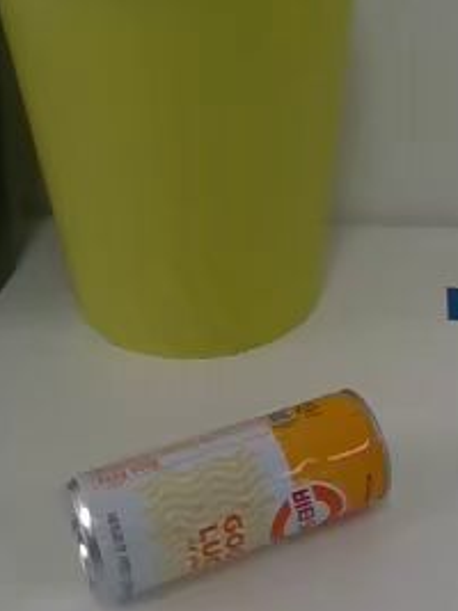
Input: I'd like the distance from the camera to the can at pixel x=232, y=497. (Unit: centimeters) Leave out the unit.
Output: 37.1
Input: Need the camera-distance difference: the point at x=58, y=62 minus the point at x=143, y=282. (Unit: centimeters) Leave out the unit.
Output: -6.6
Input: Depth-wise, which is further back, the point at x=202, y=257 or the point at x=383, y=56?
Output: point at x=383, y=56
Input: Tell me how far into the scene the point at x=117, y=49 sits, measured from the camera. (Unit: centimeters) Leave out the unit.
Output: 41.1
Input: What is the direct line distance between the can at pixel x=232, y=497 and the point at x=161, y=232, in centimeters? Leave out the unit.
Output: 16.1
